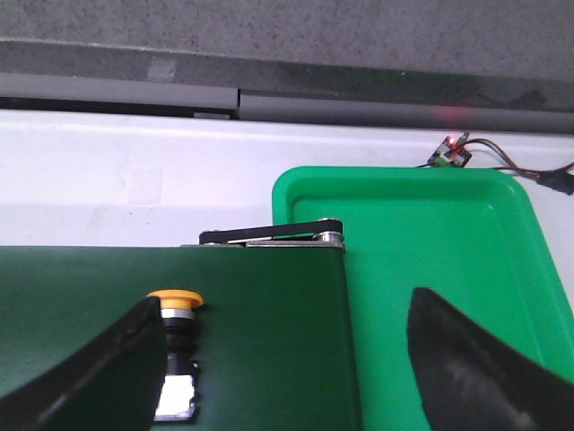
Question: Give me the depth of pixel <430, 403>. I need it in mm. Tell me briefly.
Answer: Around 101 millimetres.

Question: In the actual world, pixel <430, 403> is how far from pixel <269, 371>? I need it in mm. Answer in a sentence.
Answer: I get 205 millimetres.

Question: Check which of pixel <269, 371> and pixel <510, 353> is farther from the camera. Tell me briefly.
Answer: Pixel <269, 371>, by depth.

Question: Tell me the distance from the camera to pixel <380, 363>. I need it in mm. Answer in a sentence.
Answer: Its depth is about 365 millimetres.

